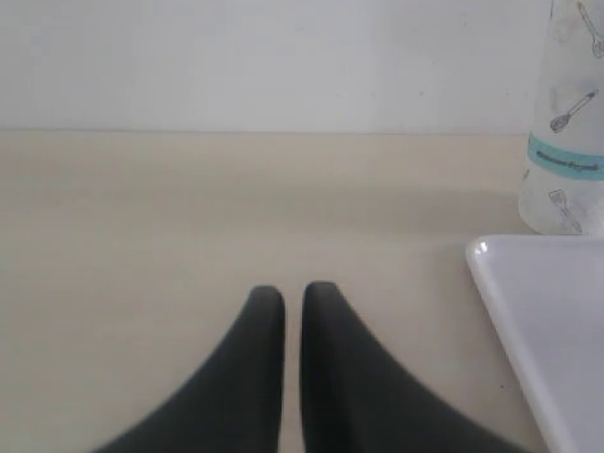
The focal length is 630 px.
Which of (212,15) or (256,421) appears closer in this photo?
(256,421)

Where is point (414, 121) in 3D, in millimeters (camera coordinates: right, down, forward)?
(125, -116, 690)

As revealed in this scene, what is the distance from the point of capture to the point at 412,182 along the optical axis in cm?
59.9

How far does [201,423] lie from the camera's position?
0.231 ft

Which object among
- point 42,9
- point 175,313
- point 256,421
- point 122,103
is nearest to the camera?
point 256,421

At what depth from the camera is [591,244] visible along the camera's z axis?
1.633ft

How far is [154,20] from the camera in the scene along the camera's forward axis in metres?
0.631

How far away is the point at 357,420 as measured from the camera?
0.234 ft

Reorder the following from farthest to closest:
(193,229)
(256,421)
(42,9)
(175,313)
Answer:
(42,9) → (193,229) → (175,313) → (256,421)

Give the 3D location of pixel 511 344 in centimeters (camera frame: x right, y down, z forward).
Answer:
(13.1, 7.3, 40.1)

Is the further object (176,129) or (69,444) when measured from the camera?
(176,129)

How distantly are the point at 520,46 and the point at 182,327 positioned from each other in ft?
1.486

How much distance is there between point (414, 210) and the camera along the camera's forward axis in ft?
1.816

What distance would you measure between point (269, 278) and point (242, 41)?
0.958 ft

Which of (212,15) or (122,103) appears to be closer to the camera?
(212,15)

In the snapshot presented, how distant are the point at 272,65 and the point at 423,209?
0.761 feet

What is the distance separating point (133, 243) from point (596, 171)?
0.361m

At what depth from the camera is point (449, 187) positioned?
0.589 m

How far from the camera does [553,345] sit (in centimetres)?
40.6

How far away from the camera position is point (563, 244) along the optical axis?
0.497 meters

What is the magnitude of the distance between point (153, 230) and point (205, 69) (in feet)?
0.728

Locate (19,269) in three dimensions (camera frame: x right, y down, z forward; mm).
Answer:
(-211, 32, 472)

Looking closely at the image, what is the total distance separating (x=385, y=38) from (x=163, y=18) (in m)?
0.228
